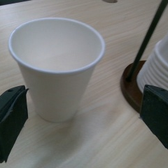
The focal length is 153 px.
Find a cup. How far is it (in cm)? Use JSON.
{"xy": [58, 66], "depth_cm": 17.0}
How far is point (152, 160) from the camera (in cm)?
15.3
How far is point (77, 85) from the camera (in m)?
0.123
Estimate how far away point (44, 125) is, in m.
0.169
